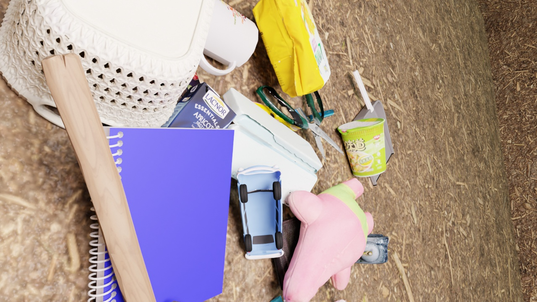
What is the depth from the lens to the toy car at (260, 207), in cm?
52.0
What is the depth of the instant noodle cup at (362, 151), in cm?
81.5
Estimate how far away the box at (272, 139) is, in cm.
58.2
